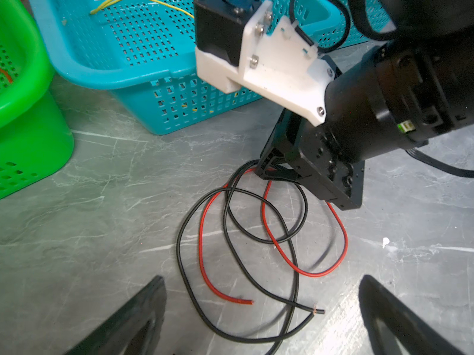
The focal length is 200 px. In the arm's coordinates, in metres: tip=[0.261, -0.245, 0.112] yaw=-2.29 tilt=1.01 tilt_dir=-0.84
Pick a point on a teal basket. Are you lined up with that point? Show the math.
Teal basket: pixel (123, 51)
Where the gripper would land if lowered vertically: (246, 291)
Error right in the image ≈ -0.188 m
Error up in the image ≈ 0.283 m
Image right, in the arm's axes = (cos(yaw), sin(yaw)) = (cos(-2.29), sin(-2.29)) = (-0.659, -0.752)
Image up, in the arm's axes = (-sin(yaw), cos(yaw)) = (0.752, -0.659)
Move = error right × image right + error up × image up = -0.188 × (-0.659, -0.752) + 0.283 × (0.752, -0.659) = (0.337, -0.045) m
Goal = tip + move = (0.261, -0.245) + (0.337, -0.045) = (0.598, -0.290) m
Length of the move = √(0.337² + (-0.045)²) = 0.340 m
Lined up (within 0.02 m)? 0.340 ≥ 0.02, so no
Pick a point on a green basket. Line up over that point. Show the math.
Green basket: pixel (28, 135)
Where the gripper would land if lowered vertically: (246, 291)
Error right in the image ≈ -0.173 m
Error up in the image ≈ 0.096 m
Image right, in the arm's axes = (cos(yaw), sin(yaw)) = (cos(-2.29), sin(-2.29)) = (-0.659, -0.752)
Image up, in the arm's axes = (-sin(yaw), cos(yaw)) = (0.752, -0.659)
Move = error right × image right + error up × image up = -0.173 × (-0.659, -0.752) + 0.096 × (0.752, -0.659) = (0.186, 0.067) m
Goal = tip + move = (0.261, -0.245) + (0.186, 0.067) = (0.447, -0.178) m
Length of the move = √(0.186² + 0.067²) = 0.198 m
Already lined up (within 0.02 m)? 0.198 ≥ 0.02, so no
